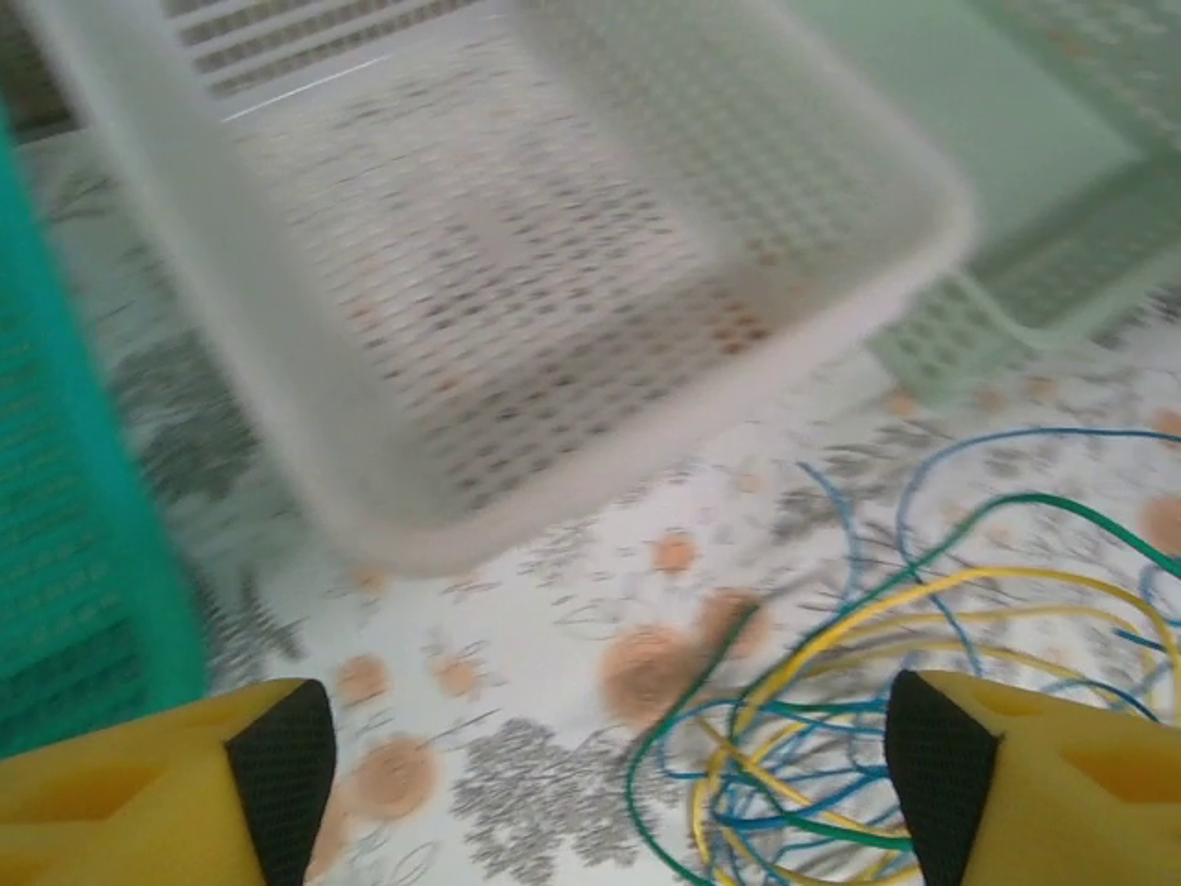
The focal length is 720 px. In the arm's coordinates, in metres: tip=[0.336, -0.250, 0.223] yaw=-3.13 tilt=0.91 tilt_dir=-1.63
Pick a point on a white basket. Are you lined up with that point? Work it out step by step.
White basket: pixel (552, 499)
Where the gripper would land if lowered straight down: (568, 766)
Gap right in the image ~ -0.008 m
Gap up in the image ~ 0.068 m
Image right, in the arm's axes = (cos(yaw), sin(yaw)) = (cos(-3.13), sin(-3.13)) = (-1.000, -0.012)
Image up, in the arm's axes = (-sin(yaw), cos(yaw)) = (0.012, -1.000)
Move = gap right * image right + gap up * image up = -0.008 * (-1.000, -0.012) + 0.068 * (0.012, -1.000) = (0.009, -0.068) m
New position = tip + move = (0.336, -0.250) + (0.009, -0.068) = (0.345, -0.318) m
Distance to move = sqrt(0.009**2 + (-0.068)**2) = 0.069 m
Lined up (within 0.02 m)? 0.069 >= 0.02, so no
